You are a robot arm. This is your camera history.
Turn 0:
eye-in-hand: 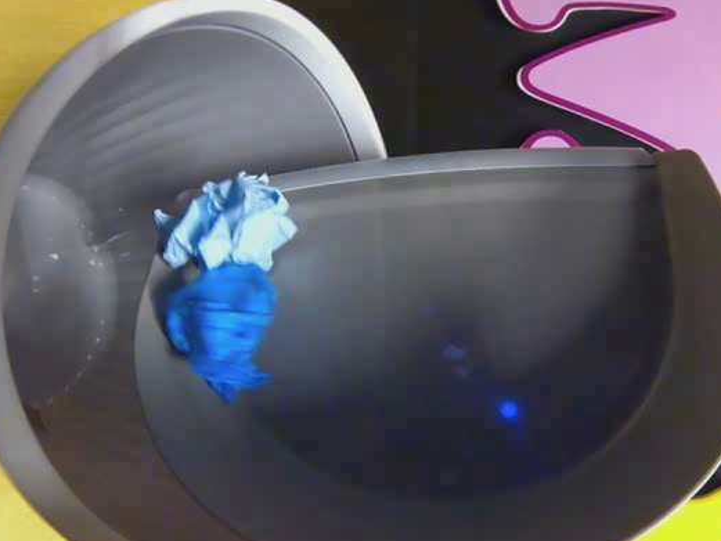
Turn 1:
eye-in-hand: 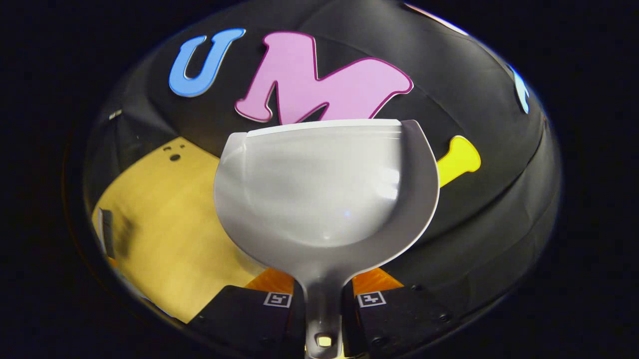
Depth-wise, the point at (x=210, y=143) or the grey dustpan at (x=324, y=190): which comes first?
grey dustpan at (x=324, y=190)

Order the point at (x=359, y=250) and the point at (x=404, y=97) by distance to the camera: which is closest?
point at (x=359, y=250)

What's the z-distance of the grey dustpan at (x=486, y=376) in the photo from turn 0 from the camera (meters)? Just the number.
0.136

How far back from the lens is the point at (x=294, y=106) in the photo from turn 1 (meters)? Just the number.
0.301

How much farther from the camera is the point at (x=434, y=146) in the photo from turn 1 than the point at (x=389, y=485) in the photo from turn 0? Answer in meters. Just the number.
0.155

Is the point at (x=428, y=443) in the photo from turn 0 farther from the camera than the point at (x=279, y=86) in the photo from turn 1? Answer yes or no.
No.

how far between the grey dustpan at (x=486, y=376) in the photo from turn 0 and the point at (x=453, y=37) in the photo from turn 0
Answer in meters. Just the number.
0.279

